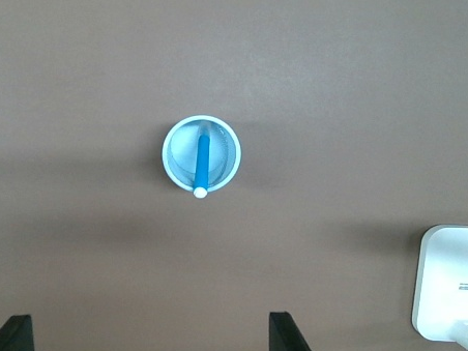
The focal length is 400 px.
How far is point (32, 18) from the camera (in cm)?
53.6
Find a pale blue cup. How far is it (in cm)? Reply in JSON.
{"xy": [200, 152], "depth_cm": 48.3}
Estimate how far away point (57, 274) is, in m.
0.591
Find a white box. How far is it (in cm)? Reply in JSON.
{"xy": [460, 283], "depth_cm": 54.9}
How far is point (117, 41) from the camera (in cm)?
53.6
